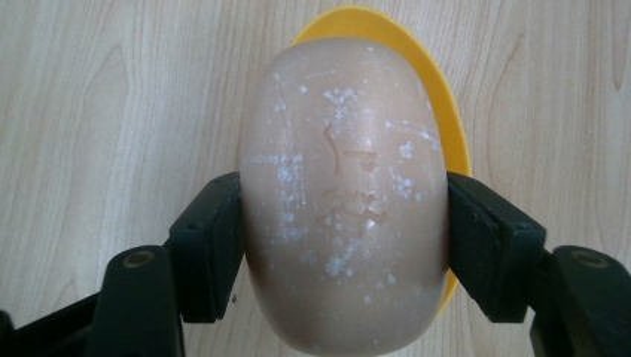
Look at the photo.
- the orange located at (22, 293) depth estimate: no orange in view
- beige egg pixel: (343, 201)
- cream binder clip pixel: not visible
